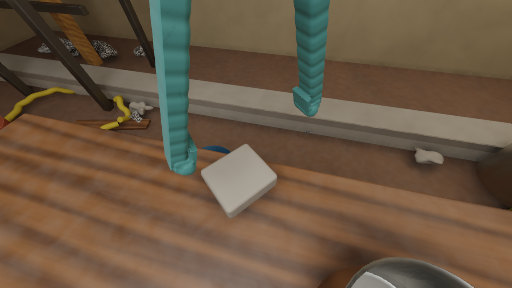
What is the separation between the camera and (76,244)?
332 millimetres

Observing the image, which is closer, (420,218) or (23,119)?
(420,218)

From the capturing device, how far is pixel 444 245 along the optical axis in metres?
0.323

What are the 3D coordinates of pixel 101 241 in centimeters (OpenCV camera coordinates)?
(-28.2, 17.8, 33.4)

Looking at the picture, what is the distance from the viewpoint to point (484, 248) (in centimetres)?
32.0

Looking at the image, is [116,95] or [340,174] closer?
[340,174]

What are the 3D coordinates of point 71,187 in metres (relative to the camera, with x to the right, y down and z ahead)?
(-0.403, 0.095, 0.400)

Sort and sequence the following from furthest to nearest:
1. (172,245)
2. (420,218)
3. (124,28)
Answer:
(124,28) → (420,218) → (172,245)

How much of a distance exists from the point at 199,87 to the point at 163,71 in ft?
4.517

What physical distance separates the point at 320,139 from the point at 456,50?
151.9 centimetres

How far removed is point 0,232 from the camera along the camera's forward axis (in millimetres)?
346

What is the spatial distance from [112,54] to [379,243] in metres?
2.524

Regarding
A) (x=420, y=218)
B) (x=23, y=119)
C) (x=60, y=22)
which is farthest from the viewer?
(x=60, y=22)

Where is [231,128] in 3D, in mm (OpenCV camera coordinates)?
(-176, -111, 1312)

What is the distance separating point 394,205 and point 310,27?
0.374 meters

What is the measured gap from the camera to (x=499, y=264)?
305 millimetres

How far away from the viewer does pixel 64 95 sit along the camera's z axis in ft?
5.152

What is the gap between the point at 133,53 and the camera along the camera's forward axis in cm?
201.0

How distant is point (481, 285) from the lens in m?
0.289

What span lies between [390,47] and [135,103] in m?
2.212

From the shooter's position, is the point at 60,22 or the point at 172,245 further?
the point at 60,22

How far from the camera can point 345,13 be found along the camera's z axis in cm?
154.7

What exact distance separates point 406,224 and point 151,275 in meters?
0.463
